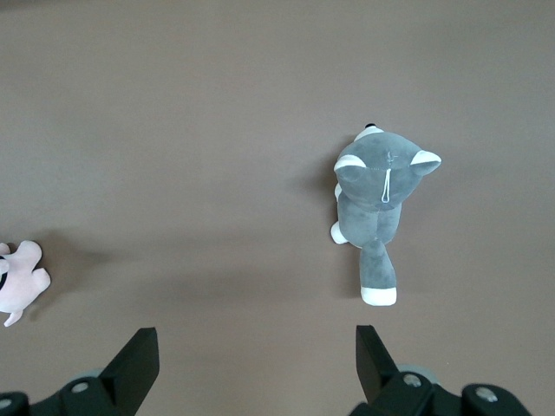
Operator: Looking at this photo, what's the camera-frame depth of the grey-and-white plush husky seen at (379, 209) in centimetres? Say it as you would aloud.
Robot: Forty-eight centimetres
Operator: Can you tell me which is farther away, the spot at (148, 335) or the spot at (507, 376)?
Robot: The spot at (507, 376)
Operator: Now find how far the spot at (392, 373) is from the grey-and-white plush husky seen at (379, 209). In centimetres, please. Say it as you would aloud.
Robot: Thirty-eight centimetres
